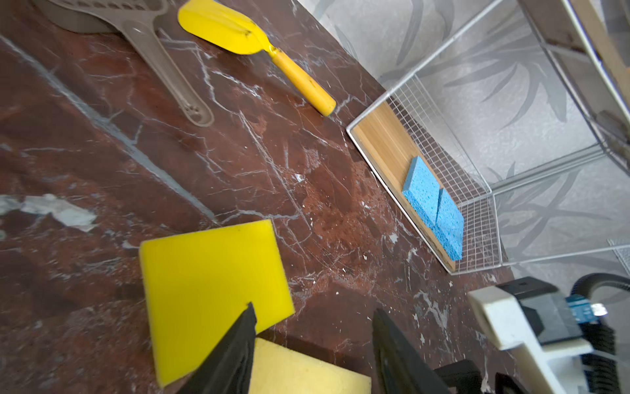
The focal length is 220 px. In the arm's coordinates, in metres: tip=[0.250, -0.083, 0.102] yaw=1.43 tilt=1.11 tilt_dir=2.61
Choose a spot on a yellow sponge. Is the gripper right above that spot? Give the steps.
Yellow sponge: pixel (211, 296)
Going straight down, the gripper lands at: (230, 327)
Gap right in the picture ~ -0.024 m
Gap up in the picture ~ 0.016 m
Picture right, in the arm's axes = (cos(yaw), sin(yaw)) = (cos(1.43), sin(1.43)) = (0.140, 0.990)
Picture up, in the arm's axes = (-sin(yaw), cos(yaw)) = (-0.990, 0.140)
Move = gap right * picture right + gap up * picture up = -0.024 * (0.140, 0.990) + 0.016 * (-0.990, 0.140) = (-0.019, -0.022) m
Goal = tip + move = (0.250, -0.083) + (-0.019, -0.022) = (0.231, -0.105) m
Length of the move = sqrt((-0.019)**2 + (-0.022)**2) = 0.029 m
Lined up (within 0.02 m)? 0.029 >= 0.02, so no
